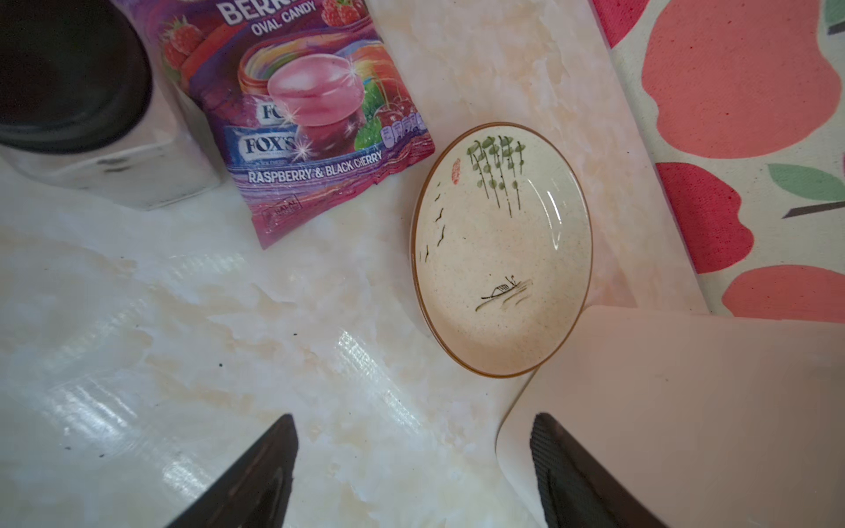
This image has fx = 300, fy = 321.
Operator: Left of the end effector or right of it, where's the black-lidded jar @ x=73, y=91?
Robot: To reach the black-lidded jar @ x=73, y=91, the hand has to go left.
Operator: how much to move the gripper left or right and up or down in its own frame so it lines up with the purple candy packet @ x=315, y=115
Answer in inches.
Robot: To center the purple candy packet @ x=315, y=115 on the tool axis, the gripper moves 2.1 in left and 3.2 in up.
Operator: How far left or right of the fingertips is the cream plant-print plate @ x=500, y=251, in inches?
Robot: Measured left/right from the fingertips, the cream plant-print plate @ x=500, y=251 sits 2.8 in right.
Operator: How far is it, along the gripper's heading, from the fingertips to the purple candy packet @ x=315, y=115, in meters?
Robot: The approach-axis offset between the TCP and the purple candy packet @ x=315, y=115 is 0.111 m.
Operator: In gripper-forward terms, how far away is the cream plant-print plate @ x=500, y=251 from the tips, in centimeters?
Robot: The cream plant-print plate @ x=500, y=251 lies ahead of the gripper tips, along the gripper axis, by 16.2 cm.
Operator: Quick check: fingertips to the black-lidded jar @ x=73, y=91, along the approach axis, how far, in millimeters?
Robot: The along-axis distance from the fingertips to the black-lidded jar @ x=73, y=91 works out to 12 mm.
